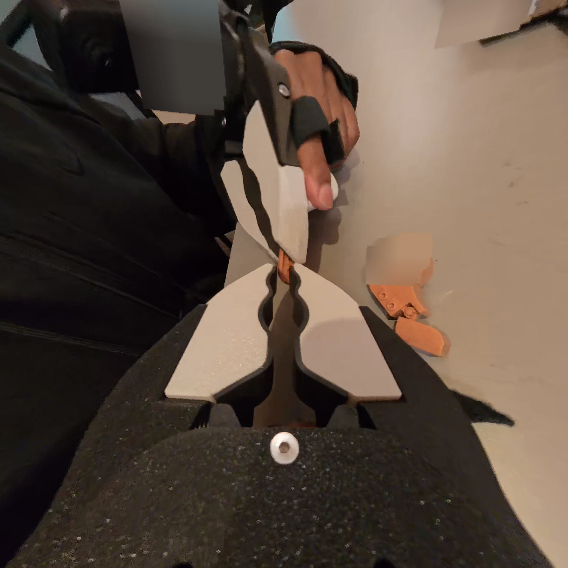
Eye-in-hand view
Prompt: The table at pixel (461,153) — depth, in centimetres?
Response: Roughly 18.5 centimetres

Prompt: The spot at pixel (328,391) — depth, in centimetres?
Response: Roughly 6.6 centimetres

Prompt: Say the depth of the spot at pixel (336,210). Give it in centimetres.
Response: Roughly 21.1 centimetres

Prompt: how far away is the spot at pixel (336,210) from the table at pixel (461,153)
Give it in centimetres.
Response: Roughly 10.1 centimetres

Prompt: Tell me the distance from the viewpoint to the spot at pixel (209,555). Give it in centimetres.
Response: Roughly 3.7 centimetres

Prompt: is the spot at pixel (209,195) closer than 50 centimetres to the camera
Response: Yes

